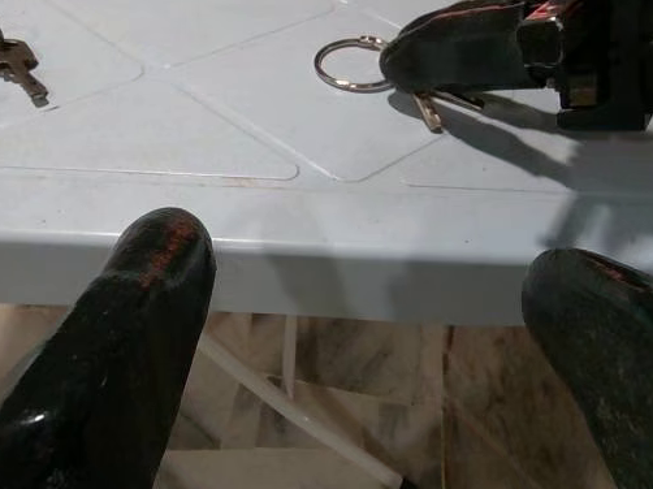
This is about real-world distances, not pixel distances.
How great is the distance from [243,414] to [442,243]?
0.794 metres

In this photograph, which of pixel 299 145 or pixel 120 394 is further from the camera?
pixel 299 145

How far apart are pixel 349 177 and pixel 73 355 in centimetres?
14.7

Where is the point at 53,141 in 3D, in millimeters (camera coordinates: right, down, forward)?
(-108, -41, 211)

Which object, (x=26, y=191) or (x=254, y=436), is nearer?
(x=26, y=191)

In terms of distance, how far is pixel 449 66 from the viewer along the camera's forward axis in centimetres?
20.0

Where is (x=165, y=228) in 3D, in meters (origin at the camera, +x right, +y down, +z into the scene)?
(-0.027, -0.003, 0.091)

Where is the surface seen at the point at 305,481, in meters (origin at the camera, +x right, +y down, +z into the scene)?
(-0.034, 0.375, 0.852)

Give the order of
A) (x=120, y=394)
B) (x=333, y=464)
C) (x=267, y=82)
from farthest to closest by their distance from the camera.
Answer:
(x=333, y=464), (x=267, y=82), (x=120, y=394)

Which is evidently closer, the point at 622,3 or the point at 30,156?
the point at 622,3

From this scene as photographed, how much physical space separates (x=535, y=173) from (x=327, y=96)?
9.4 cm

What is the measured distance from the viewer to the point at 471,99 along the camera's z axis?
0.228 m

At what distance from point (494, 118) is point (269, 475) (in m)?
0.776

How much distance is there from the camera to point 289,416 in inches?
31.34

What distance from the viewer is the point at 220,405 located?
2.970 feet

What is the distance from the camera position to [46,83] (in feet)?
0.772

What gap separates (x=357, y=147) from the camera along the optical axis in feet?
0.690

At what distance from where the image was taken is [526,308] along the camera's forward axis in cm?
10.5

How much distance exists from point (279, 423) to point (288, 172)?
763mm

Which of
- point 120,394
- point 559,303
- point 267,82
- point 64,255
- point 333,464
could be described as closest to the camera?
point 120,394

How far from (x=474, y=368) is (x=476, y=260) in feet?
2.709

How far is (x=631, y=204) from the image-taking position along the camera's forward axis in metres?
0.184

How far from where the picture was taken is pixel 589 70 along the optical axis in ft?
0.526
